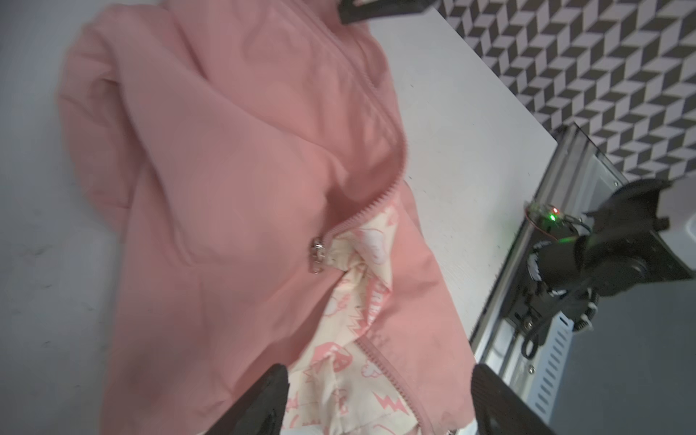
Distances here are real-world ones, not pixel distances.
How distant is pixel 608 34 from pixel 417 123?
328 mm

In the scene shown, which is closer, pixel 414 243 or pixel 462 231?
pixel 414 243

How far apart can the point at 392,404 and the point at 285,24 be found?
0.929 ft

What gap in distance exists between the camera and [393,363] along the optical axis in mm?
200

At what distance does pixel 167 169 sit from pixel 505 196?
0.40 meters

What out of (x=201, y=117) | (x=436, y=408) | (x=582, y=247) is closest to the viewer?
(x=201, y=117)

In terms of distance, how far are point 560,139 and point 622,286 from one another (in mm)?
336

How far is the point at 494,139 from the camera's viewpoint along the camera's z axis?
39.8cm

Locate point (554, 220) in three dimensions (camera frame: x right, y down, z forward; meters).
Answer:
(0.274, -0.022, 0.367)

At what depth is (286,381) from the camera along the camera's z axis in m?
0.09

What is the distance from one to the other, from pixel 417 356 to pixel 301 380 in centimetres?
9.9

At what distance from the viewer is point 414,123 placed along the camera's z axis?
13.59 inches

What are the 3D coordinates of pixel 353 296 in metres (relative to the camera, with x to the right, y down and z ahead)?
(-0.015, 0.049, 0.208)

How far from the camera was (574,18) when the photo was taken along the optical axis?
1.238ft

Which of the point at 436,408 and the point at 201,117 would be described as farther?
the point at 436,408

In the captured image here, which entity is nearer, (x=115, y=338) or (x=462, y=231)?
(x=115, y=338)

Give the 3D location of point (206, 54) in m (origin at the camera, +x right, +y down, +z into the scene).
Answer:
(-0.121, -0.124, 0.178)

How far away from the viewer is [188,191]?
17.1 centimetres

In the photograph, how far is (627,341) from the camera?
0.36 m

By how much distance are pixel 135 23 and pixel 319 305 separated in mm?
231

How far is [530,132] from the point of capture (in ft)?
1.43

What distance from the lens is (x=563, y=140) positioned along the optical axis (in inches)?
17.98

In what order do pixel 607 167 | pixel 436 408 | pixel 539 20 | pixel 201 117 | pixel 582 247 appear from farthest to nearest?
pixel 607 167
pixel 539 20
pixel 582 247
pixel 436 408
pixel 201 117
